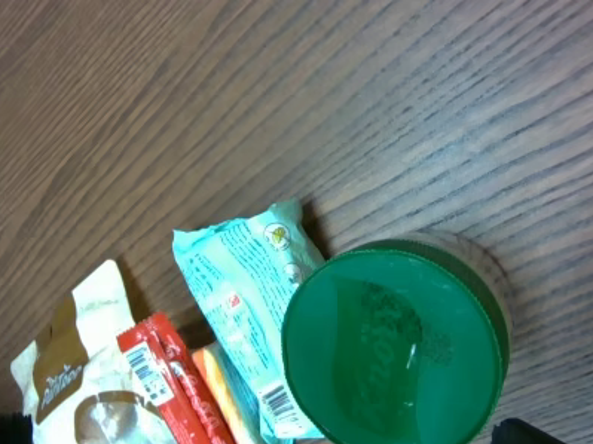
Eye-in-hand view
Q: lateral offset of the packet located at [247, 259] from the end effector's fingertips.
left 0.7cm

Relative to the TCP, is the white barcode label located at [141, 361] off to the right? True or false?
false

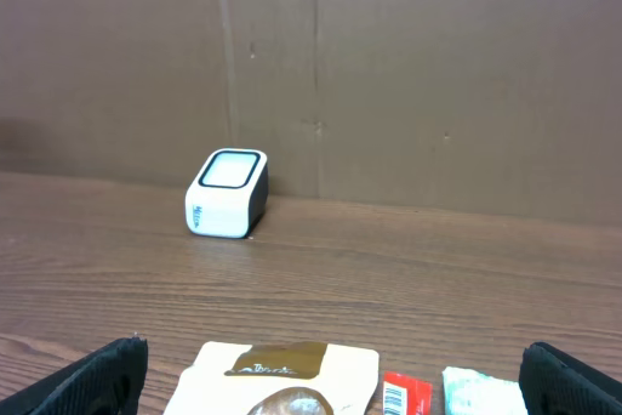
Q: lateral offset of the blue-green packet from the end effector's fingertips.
right 10.4cm

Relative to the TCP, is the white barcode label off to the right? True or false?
true

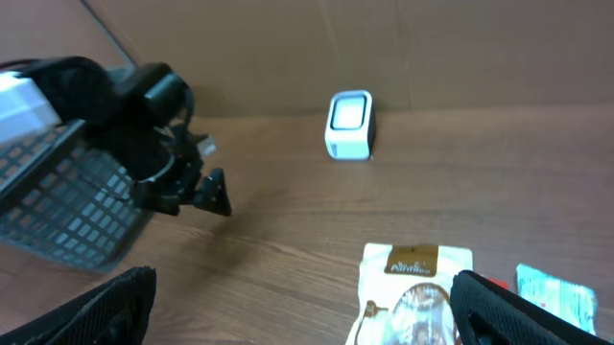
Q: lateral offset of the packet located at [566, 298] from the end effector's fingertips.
right 29.3cm

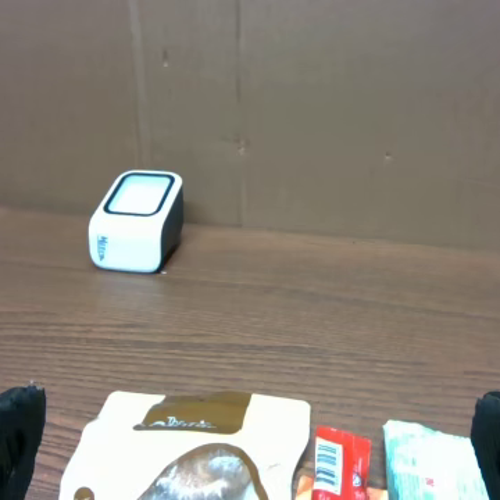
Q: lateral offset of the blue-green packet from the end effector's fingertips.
right 10.4cm

